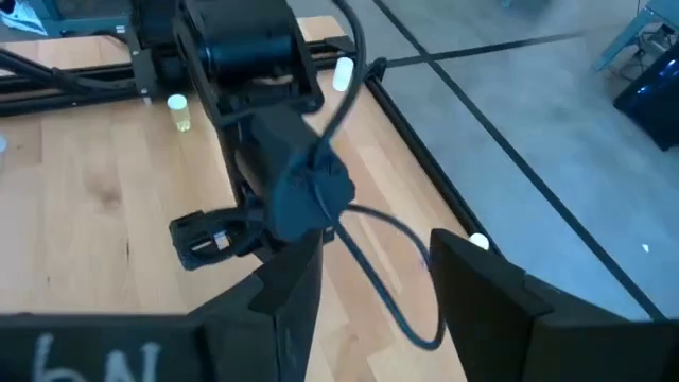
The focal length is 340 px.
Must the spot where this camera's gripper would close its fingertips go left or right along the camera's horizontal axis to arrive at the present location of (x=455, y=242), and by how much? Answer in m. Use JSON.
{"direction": "right", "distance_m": 0.022}

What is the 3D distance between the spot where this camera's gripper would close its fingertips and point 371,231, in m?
0.43

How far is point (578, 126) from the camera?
2244 mm

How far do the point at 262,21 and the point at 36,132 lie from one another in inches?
20.59

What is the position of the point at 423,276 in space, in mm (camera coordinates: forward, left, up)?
(506, -127, -133)

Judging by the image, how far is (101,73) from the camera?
596 mm

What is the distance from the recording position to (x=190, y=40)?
0.21 metres

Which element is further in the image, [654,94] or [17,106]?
[654,94]

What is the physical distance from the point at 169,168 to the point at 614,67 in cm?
357.2

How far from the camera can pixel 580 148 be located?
211.9cm

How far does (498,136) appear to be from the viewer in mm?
2044

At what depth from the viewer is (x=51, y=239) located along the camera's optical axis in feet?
1.45

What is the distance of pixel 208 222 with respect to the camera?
31.2cm

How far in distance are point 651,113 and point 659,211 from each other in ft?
2.66

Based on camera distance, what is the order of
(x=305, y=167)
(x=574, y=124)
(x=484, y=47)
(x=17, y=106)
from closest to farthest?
(x=305, y=167) → (x=17, y=106) → (x=574, y=124) → (x=484, y=47)

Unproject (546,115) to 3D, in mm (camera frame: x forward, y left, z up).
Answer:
(2255, -1397, 482)

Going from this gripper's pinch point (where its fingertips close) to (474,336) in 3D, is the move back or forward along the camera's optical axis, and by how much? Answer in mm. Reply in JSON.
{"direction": "back", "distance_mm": 33}

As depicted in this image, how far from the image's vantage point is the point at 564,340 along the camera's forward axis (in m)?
0.05

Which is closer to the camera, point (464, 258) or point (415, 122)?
point (464, 258)

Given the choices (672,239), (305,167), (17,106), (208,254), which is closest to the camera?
(305,167)

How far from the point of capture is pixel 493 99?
7.379 ft

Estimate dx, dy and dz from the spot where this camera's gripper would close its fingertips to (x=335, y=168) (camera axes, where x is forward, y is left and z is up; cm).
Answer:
(10.7, 1.2, 3.1)

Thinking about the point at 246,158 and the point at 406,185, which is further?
the point at 406,185

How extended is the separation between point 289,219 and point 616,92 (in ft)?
10.80

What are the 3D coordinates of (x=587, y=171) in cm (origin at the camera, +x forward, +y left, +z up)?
(201.1, -149.0, 9.4)

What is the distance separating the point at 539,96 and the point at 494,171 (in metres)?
0.92

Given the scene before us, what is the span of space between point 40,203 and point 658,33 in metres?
3.82
